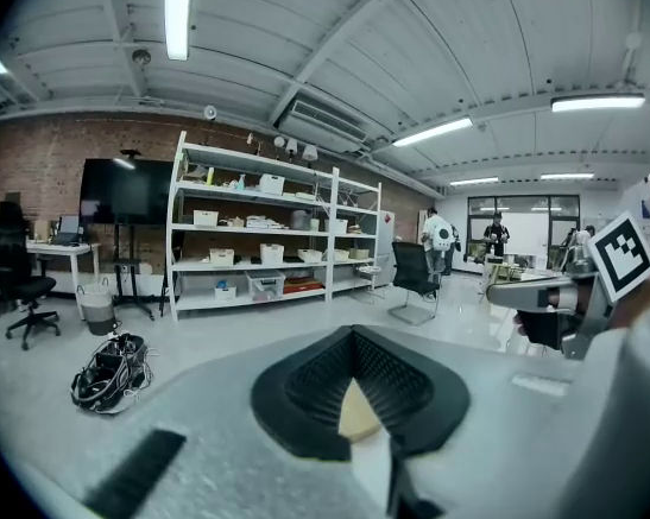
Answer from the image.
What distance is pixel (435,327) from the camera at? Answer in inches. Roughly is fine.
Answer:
81 in
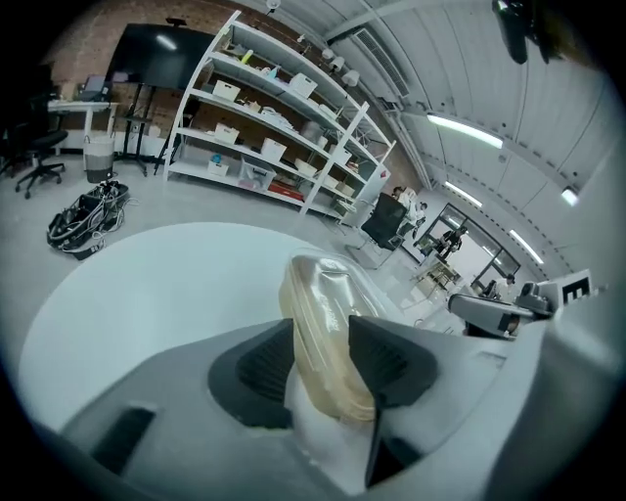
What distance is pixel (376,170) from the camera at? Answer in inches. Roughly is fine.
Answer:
109 in
